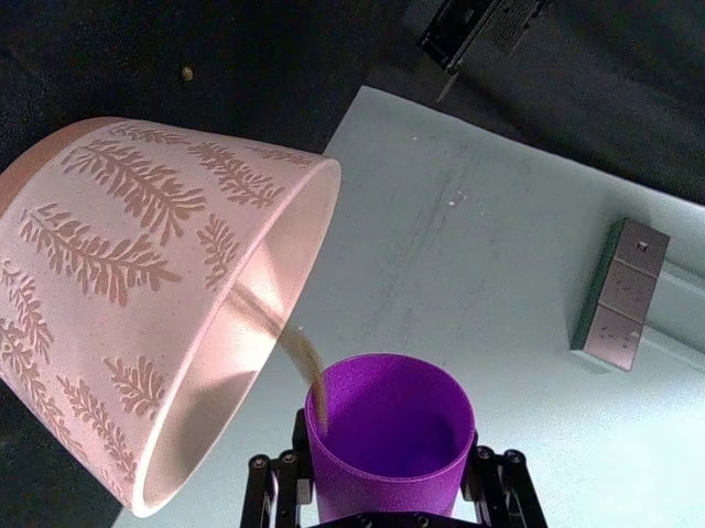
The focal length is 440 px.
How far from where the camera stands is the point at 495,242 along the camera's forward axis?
0.785m

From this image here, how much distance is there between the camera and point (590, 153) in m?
0.741

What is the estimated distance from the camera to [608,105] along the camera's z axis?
714 millimetres

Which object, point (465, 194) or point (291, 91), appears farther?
point (465, 194)

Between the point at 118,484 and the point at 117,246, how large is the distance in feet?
0.197

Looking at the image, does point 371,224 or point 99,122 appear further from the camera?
point 371,224

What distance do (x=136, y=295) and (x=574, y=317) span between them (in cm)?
80.7

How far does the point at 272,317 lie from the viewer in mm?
222

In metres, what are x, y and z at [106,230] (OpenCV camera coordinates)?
(-0.061, -0.009, 0.106)

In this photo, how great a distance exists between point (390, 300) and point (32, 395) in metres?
0.652

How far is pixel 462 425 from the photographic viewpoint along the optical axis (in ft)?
0.473

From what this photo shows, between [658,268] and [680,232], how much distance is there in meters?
0.104

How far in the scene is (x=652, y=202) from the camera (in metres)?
0.799

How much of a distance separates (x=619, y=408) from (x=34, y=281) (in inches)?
33.99

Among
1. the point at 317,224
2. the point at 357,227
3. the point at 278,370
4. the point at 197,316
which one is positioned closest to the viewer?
the point at 197,316

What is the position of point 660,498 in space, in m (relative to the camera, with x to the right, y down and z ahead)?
(0.508, 0.386, 0.708)

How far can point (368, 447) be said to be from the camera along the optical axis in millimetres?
164

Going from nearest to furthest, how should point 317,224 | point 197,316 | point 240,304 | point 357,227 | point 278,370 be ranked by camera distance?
point 197,316 < point 317,224 < point 240,304 < point 278,370 < point 357,227

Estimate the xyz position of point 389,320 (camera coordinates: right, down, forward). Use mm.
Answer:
(64, 95, 740)

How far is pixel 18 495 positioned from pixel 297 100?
0.962ft

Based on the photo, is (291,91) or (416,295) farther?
(416,295)

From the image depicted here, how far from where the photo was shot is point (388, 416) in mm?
162

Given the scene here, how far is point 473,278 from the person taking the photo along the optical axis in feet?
2.515
